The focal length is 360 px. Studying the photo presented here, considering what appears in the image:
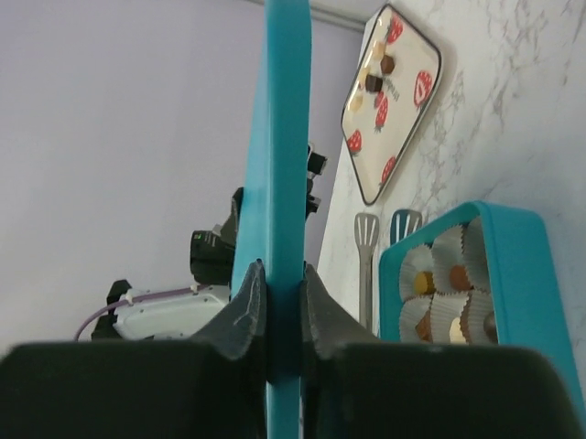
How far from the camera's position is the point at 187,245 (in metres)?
0.88

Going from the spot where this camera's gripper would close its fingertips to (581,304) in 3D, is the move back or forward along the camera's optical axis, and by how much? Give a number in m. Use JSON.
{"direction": "forward", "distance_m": 0.105}

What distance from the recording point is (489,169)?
36.7cm

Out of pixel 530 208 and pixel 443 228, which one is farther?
pixel 443 228

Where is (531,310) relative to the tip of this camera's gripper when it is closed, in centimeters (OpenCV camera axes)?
(17.8, 4.5, 11.0)

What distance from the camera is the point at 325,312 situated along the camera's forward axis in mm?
91

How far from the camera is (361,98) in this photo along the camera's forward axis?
773mm

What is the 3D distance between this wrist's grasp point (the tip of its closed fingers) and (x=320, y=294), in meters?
0.04

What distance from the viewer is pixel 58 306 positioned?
2.852ft

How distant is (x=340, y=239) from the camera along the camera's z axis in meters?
0.78

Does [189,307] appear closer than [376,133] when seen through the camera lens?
Yes

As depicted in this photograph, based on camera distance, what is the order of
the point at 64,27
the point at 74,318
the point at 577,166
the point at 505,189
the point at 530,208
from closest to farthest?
1. the point at 577,166
2. the point at 530,208
3. the point at 505,189
4. the point at 64,27
5. the point at 74,318

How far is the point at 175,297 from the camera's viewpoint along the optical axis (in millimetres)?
486

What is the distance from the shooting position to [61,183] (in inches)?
32.63

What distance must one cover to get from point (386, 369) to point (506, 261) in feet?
0.93

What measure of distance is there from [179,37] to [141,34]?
8.6 cm

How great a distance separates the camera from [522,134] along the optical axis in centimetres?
33.2

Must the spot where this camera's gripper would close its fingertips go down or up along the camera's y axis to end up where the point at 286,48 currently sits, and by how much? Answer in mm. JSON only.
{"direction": "up", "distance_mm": 66}

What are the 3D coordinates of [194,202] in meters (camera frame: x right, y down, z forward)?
(-0.238, -0.044, 0.880)

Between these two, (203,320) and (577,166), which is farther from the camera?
(203,320)

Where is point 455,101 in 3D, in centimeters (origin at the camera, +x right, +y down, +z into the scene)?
(20.5, -14.9, 44.3)

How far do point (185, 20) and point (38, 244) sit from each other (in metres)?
0.63

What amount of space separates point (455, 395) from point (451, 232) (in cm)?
36.3

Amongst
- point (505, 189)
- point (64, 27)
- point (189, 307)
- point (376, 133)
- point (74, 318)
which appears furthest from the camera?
point (74, 318)

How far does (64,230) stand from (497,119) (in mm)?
902

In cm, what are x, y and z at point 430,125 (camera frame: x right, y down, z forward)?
(19.2, -13.1, 49.1)

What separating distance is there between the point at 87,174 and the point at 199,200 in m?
0.26
